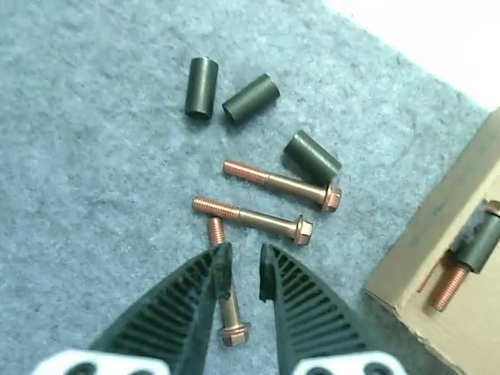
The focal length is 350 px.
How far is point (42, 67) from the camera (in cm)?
23.0
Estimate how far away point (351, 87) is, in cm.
23.3
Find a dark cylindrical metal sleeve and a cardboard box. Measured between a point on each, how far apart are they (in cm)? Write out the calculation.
Dark cylindrical metal sleeve: at (200, 95), depth ≈ 21.5 cm
Cardboard box: at (462, 333), depth ≈ 21.6 cm
Gap in the image plane ≈ 21.7 cm
Depth gap = 21.6 - 21.5 = 0.1 cm
Straight-line distance = √(gap in the image plane² + depth gap²) = √(21.7² + 0.1²) = 21.7 cm
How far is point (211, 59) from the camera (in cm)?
23.3
